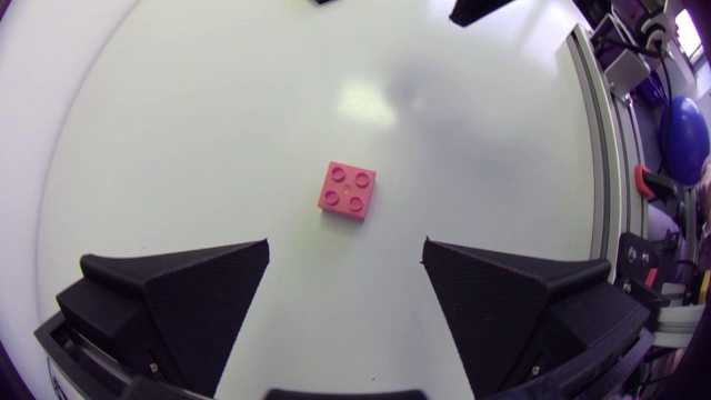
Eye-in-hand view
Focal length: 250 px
Looking at the square red brick at (x=347, y=191), how wide is it? Reply in plain English.
3.1 centimeters or so.
